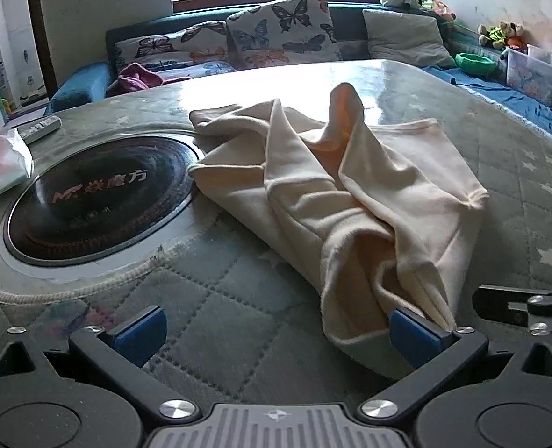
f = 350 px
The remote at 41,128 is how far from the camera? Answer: It's 0.458 m away.
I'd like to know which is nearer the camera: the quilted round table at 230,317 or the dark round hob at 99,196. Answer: Should be the quilted round table.
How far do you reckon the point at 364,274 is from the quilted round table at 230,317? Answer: Looks like 0.081 m.
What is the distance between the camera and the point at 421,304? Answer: I'd say 0.155 m.
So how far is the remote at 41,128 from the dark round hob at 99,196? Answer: Roughly 0.283 m in a straight line.
